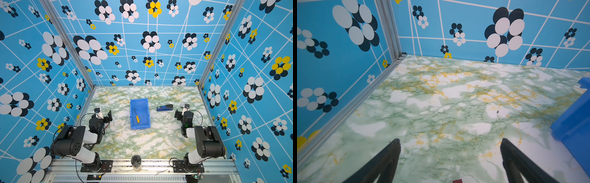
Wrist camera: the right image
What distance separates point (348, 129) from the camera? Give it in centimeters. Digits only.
19.6
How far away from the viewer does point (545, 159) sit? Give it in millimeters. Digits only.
174
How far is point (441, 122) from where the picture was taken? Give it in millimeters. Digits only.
217
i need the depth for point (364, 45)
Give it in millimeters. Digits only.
315
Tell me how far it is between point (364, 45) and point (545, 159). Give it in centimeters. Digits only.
50.5
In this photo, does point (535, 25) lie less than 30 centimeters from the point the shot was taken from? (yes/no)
no
